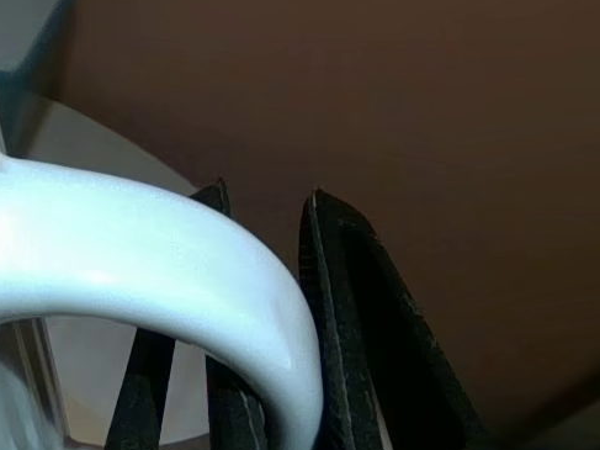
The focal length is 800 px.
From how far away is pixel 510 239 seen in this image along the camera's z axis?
1.798 ft

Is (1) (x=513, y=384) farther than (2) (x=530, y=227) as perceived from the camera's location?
Yes

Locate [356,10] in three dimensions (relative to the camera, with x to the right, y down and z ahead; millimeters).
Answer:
(29, -117, 443)

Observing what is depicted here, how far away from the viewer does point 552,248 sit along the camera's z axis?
1.798 feet

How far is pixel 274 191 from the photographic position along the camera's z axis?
0.552m

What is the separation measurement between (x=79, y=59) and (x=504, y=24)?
10.00 inches

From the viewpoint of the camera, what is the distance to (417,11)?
1.441 ft

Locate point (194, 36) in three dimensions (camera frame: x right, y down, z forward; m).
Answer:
(-0.064, -0.111, 0.470)

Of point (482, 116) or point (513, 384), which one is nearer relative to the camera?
point (482, 116)

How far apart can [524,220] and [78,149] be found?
289mm

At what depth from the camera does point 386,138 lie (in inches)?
19.81

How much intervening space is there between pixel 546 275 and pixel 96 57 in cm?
33.7

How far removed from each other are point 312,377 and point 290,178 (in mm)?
454

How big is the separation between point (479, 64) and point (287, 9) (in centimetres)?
11.1

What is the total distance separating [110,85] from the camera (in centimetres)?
50.6

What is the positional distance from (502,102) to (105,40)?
0.784ft

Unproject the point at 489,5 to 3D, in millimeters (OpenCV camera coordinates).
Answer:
(97, -114, 430)

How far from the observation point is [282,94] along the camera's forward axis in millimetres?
491

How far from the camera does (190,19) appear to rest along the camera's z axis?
46.0 cm

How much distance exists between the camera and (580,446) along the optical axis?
660 millimetres

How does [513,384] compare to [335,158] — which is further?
[513,384]
